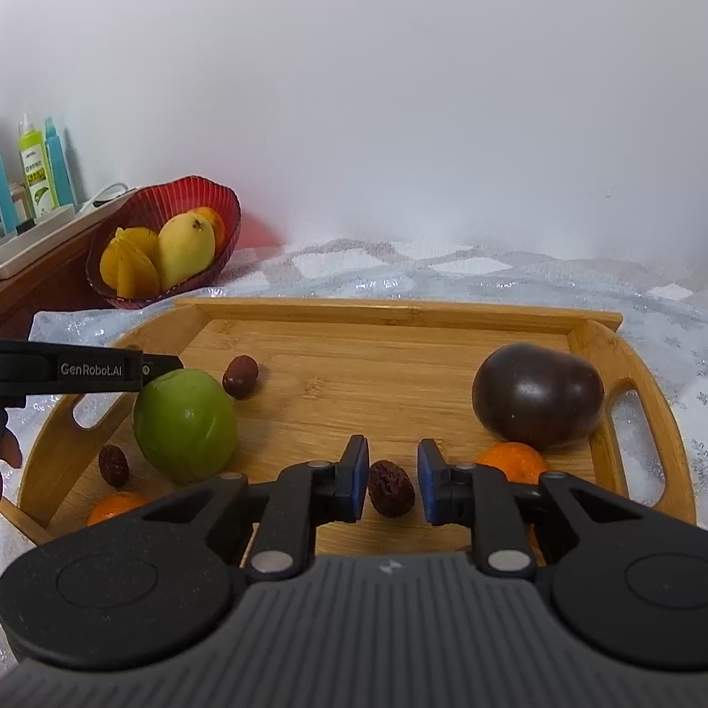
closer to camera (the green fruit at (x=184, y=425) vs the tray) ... The green fruit
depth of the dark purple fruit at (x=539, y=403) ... 16.5 centimeters
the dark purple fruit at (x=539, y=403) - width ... 4.4 centimeters
